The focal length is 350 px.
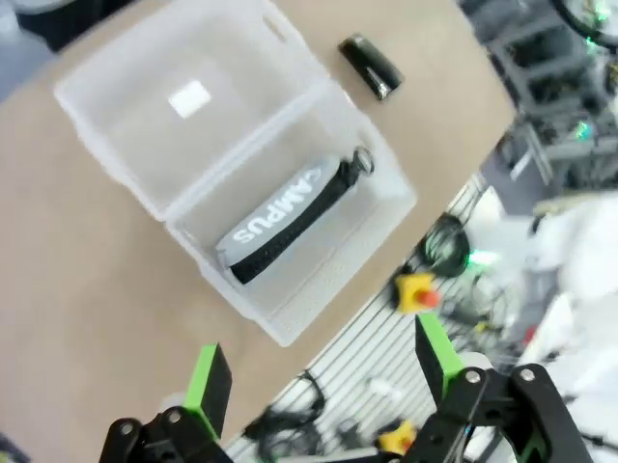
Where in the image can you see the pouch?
[281,222]

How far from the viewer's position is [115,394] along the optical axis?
398mm

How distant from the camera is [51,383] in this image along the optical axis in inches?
14.07

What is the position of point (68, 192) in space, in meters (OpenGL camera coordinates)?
(-0.309, 0.057, -0.370)

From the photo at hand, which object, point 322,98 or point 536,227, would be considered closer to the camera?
point 322,98

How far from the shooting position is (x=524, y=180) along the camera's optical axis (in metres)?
2.179

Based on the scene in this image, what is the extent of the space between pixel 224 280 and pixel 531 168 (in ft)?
8.469

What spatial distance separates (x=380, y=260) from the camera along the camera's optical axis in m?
0.569

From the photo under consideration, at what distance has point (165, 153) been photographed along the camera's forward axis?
421 millimetres

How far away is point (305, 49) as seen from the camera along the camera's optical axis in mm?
420

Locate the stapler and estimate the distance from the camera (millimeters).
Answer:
(372, 66), 505 millimeters

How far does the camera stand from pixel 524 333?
39.29 inches

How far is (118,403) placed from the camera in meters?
0.399

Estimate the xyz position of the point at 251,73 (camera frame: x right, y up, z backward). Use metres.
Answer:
(-0.085, 0.236, -0.464)

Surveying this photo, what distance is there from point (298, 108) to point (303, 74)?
0.075 m

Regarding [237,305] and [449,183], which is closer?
[237,305]

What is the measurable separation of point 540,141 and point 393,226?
250.3 centimetres

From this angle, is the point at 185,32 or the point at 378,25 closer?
the point at 185,32

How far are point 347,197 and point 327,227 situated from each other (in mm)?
56
